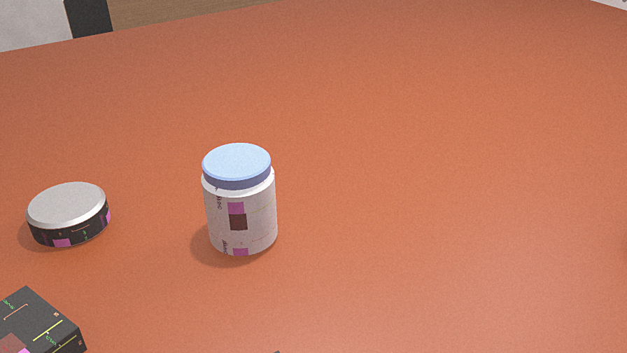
Q: How far does the can located at column 68, row 214 sit from the point at column 393, row 290? Tell me briefly.
A: Straight line: 357 millimetres.
Q: how far between the jar located at column 239, row 199 and the point at column 73, row 341
Tell me briefly.
A: My estimate is 191 millimetres.
Q: What distance separates the point at column 259, row 178 from the point at column 207, row 213? Tell me briefly.
A: Roughly 74 millimetres.
Q: Say how far the point at column 237, row 173 is from the point at column 421, row 325. Tell me briefly.
A: Close to 226 millimetres.
Q: is the can located at column 68, row 214 more distant from the lens than the point at column 73, row 341
A: yes
Q: Let me know the depth of the jar located at column 239, row 199. Tell me briefly.
A: I'd estimate 532 millimetres.
Q: what is distance of the point at column 259, row 178 to the camera
Tell me briefly.
A: 535 millimetres, roughly.
Q: Estimate the camera's range to the point at column 236, row 197. Tell me briefly.
A: 530 millimetres or so.
